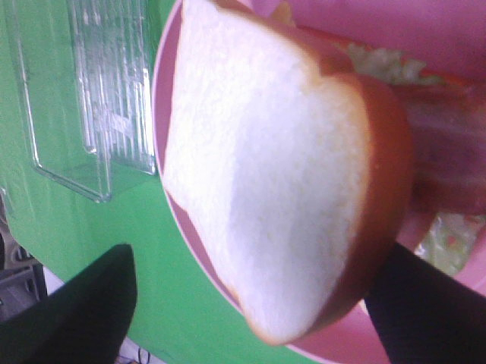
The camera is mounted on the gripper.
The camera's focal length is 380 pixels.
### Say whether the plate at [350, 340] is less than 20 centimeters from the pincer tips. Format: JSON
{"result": true}

